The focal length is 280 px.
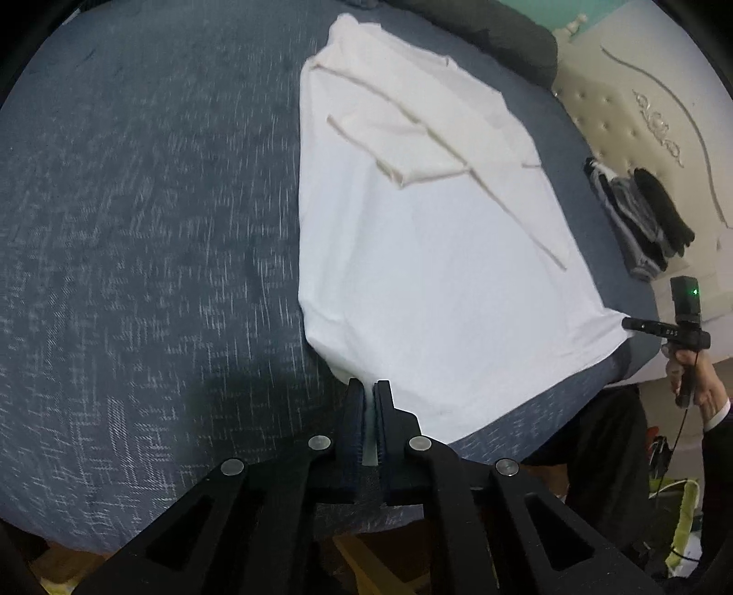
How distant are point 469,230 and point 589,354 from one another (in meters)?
0.27

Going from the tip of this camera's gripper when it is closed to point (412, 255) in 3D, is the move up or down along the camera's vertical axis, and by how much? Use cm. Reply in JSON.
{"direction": "up", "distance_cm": 8.1}

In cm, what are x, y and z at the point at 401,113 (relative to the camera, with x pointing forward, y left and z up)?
(27.4, -4.1, 23.6)

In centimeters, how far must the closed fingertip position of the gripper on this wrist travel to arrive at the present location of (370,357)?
3.8

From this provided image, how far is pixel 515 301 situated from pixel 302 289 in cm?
21.4

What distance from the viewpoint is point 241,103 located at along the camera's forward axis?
0.634ft

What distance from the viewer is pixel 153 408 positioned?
0.396 feet

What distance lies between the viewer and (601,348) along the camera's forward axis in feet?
1.11

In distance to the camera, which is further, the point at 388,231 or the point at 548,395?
the point at 548,395

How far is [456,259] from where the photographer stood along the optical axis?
0.24m

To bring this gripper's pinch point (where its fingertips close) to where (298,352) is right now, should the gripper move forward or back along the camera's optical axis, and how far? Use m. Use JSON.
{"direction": "forward", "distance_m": 0.036}

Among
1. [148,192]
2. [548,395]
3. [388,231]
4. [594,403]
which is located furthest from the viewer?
[594,403]

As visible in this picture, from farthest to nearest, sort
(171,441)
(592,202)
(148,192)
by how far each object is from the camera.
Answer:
(592,202)
(148,192)
(171,441)

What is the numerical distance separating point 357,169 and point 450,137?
6.66 inches

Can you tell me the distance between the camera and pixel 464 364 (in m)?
0.20

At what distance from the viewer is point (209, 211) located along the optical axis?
0.16 m

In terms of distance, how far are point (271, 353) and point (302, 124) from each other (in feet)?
0.67

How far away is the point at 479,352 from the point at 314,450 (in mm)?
181

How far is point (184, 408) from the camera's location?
130 millimetres

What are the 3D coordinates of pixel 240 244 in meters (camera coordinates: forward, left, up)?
(0.168, 0.082, 0.044)

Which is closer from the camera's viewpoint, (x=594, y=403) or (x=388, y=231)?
(x=388, y=231)

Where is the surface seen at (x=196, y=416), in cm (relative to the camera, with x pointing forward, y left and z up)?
(13.2, 9.6, -5.9)

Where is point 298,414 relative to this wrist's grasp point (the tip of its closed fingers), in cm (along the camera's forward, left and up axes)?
(2.6, 4.0, -2.5)

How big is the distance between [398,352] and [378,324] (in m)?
0.02

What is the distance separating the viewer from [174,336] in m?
0.14

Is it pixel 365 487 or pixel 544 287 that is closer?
pixel 365 487

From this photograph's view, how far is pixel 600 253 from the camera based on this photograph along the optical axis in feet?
1.50
